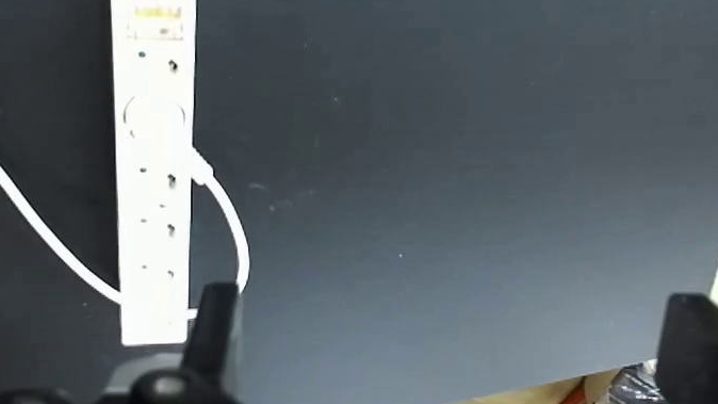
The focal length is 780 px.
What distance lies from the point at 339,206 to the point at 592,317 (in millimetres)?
304

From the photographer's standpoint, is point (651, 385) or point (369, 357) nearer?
point (369, 357)

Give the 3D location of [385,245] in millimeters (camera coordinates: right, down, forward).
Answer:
(21, 37, 654)

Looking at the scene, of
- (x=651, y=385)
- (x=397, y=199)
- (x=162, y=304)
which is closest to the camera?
(x=162, y=304)

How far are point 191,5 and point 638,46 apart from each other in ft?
1.127

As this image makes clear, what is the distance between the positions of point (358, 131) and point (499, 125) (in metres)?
0.113

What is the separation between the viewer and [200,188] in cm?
57.3

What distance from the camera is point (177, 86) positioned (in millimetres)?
486

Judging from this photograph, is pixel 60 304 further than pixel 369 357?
No

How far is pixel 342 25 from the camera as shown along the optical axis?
0.538 m

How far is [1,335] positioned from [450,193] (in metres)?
0.376

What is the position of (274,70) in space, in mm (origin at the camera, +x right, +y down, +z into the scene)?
(-59, -91, 542)

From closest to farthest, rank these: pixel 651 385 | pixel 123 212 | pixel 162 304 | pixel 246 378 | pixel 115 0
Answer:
1. pixel 115 0
2. pixel 123 212
3. pixel 162 304
4. pixel 246 378
5. pixel 651 385

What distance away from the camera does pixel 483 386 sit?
30.79 inches

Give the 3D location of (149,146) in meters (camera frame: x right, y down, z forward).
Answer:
(-0.135, -0.036, 0.497)

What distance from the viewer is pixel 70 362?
0.634 meters

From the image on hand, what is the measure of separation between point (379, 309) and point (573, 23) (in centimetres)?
28.4

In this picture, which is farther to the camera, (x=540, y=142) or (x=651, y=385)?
(x=651, y=385)

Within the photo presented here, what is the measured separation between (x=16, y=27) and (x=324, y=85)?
206mm

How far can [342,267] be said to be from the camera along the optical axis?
653mm

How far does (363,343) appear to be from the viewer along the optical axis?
2.324 ft

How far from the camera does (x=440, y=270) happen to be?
2.247ft

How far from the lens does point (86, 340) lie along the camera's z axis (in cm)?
62.6
